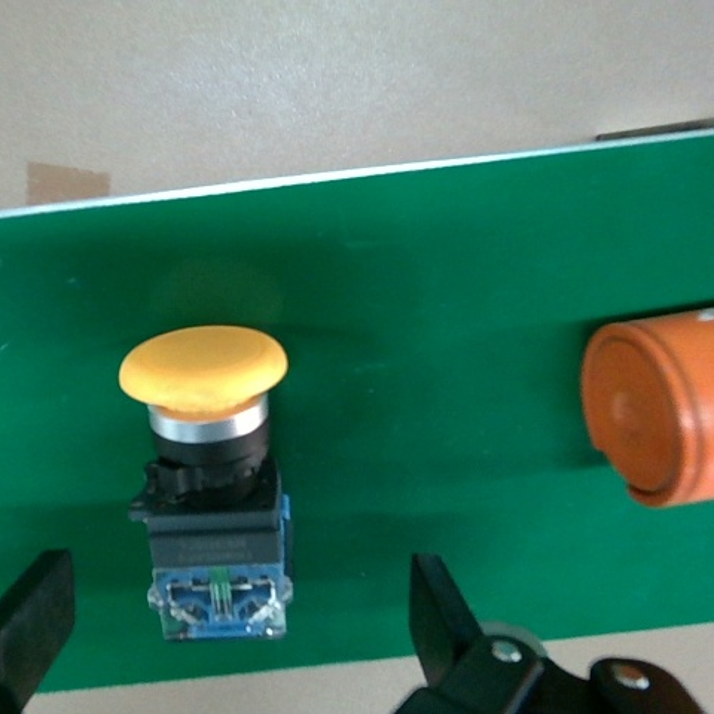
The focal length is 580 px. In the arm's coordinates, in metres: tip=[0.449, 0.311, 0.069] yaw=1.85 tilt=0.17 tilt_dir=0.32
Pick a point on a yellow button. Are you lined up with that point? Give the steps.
Yellow button: at (197, 371)
Where the gripper would land: (246, 568)
Gap right in the image ≈ -0.009 m
Gap up in the image ≈ 0.063 m
Image right, in the arm's axes = (cos(yaw), sin(yaw)) = (cos(1.85), sin(1.85)) = (-0.276, 0.961)
Image up, in the arm's axes = (-sin(yaw), cos(yaw)) = (-0.961, -0.276)
Move = gap right × image right + gap up × image up = -0.009 × (-0.276, 0.961) + 0.063 × (-0.961, -0.276) = (-0.058, -0.026) m
Goal = tip + move = (0.449, 0.311) + (-0.058, -0.026) = (0.391, 0.285) m
Distance to move = √((-0.058)² + (-0.026)²) = 0.064 m
Lined up (within 0.02 m)? 0.064 ≥ 0.02, so no
